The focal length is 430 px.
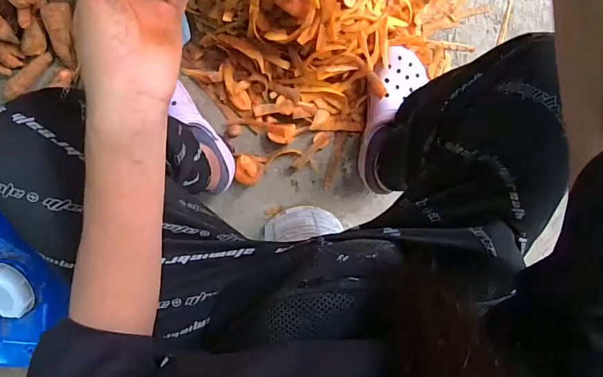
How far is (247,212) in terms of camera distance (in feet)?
2.48

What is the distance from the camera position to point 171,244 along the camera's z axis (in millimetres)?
362

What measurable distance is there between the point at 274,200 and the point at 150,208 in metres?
0.48

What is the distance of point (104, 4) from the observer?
20.2 centimetres

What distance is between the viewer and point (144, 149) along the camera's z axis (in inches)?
9.75

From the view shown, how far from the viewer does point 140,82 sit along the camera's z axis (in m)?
0.23

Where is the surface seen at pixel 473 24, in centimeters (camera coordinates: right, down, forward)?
(32.1, -27.3, 68.3)

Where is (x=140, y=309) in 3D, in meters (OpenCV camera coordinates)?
(-0.124, 0.101, 0.317)

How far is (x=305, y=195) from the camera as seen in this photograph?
76.5cm

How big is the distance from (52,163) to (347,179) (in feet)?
1.82

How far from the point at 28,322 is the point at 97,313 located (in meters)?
0.26

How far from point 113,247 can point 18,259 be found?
0.27 metres

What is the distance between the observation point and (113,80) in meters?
0.22

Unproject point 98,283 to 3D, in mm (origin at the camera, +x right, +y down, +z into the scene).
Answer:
(-141, 73, 278)

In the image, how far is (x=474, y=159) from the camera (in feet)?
1.22

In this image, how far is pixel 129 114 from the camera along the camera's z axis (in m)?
0.23
